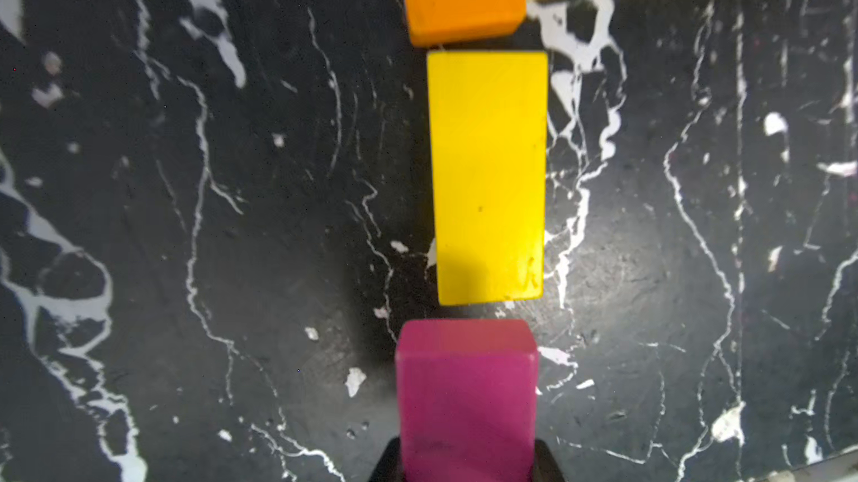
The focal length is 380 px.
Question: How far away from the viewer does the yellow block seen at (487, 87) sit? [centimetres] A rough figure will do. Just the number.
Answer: 9

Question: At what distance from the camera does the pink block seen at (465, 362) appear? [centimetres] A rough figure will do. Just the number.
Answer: 7

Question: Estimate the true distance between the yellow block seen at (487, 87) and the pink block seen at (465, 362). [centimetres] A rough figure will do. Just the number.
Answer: 6

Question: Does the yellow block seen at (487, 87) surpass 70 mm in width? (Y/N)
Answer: N

